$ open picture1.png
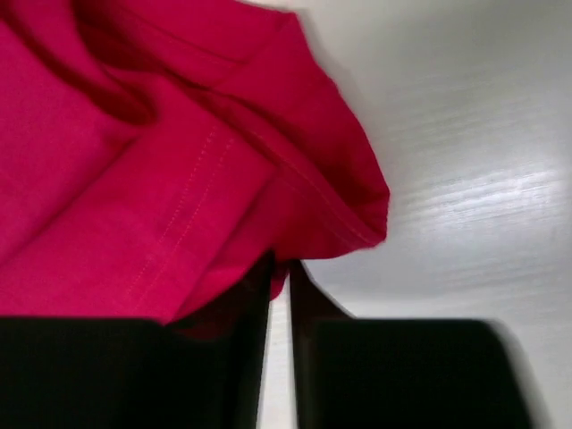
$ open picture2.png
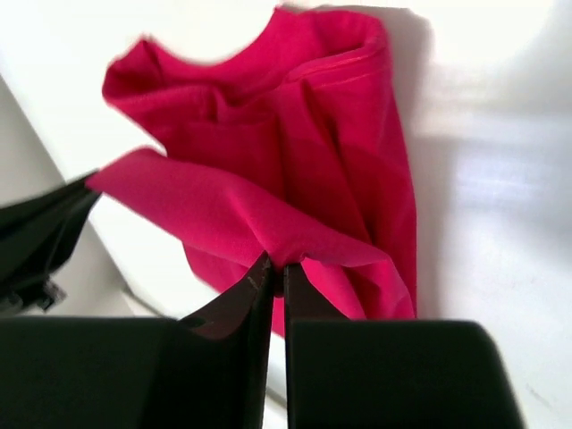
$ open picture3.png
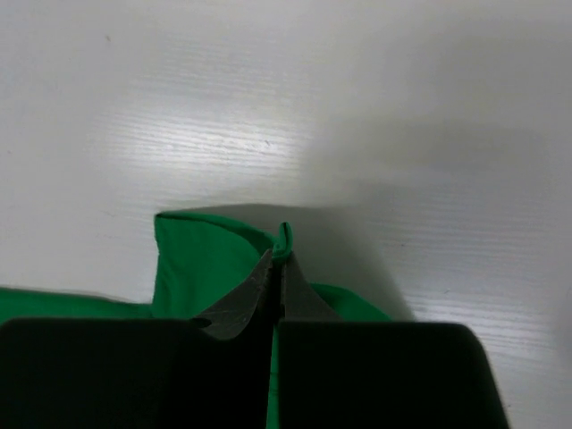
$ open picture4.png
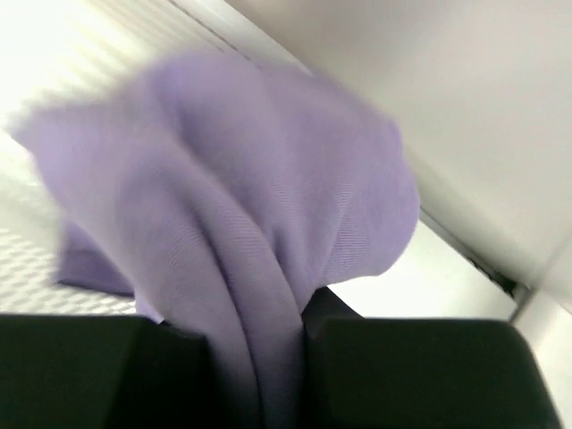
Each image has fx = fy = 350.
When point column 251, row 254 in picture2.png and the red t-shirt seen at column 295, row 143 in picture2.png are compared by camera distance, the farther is the red t-shirt seen at column 295, row 143 in picture2.png.
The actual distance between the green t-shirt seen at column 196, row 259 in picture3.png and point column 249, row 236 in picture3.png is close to 0.04 meters.
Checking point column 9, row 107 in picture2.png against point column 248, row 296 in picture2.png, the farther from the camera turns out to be point column 9, row 107 in picture2.png.
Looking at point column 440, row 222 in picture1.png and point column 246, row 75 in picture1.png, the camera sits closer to point column 246, row 75 in picture1.png.
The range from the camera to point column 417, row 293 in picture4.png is 0.42 meters.
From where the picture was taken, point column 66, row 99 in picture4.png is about 0.30 meters away.
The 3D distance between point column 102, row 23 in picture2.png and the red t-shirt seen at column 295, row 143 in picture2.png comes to 0.21 meters.
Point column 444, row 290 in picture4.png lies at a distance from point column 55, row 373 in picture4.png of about 0.45 meters.
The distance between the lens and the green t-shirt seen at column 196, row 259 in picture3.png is 0.22 meters.
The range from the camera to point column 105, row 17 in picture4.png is 0.30 meters.
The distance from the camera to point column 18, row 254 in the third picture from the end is 0.21 meters.
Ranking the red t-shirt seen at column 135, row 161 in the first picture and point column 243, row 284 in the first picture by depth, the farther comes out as the red t-shirt seen at column 135, row 161 in the first picture.
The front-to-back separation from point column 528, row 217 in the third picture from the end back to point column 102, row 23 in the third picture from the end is 0.13 meters.
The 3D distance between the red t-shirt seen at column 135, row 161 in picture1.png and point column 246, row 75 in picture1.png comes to 0.05 meters.
